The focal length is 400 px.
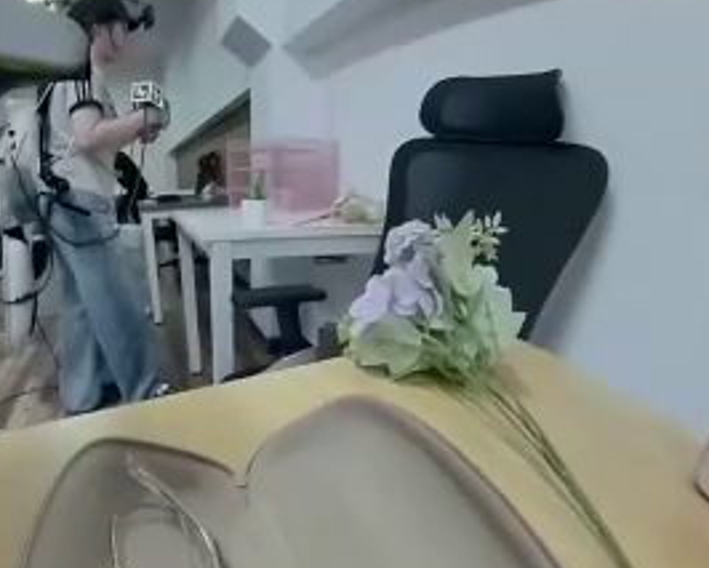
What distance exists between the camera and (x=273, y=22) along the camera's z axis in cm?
166.0

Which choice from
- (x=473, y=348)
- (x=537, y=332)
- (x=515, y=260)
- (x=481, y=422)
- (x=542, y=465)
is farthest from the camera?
(x=537, y=332)

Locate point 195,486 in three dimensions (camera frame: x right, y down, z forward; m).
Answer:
(-0.066, 0.087, 0.149)

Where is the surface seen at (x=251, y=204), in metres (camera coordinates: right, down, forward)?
(-0.255, -0.213, 1.041)

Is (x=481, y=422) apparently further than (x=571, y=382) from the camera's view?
No

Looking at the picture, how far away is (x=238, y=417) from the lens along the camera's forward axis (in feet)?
0.767

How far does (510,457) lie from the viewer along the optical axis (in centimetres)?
24.0

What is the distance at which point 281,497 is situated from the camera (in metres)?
0.152

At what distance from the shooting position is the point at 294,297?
93.5 cm

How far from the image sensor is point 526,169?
0.839m

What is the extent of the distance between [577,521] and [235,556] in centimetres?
18.1

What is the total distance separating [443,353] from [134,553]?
9.60 inches

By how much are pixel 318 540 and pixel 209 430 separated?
107 mm

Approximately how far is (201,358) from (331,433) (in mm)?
1847

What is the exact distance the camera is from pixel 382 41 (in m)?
1.351

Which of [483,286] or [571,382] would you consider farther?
[571,382]

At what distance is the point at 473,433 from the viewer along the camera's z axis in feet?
0.857

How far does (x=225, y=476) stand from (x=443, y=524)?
96 millimetres

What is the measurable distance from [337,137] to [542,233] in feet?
3.568

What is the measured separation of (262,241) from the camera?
1.009 m

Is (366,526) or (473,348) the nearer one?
(366,526)

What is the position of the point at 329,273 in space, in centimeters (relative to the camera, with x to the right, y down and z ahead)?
(-9.7, -4.3, 162.0)

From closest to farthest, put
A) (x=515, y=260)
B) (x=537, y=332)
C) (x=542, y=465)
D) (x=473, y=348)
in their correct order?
(x=542, y=465)
(x=473, y=348)
(x=515, y=260)
(x=537, y=332)
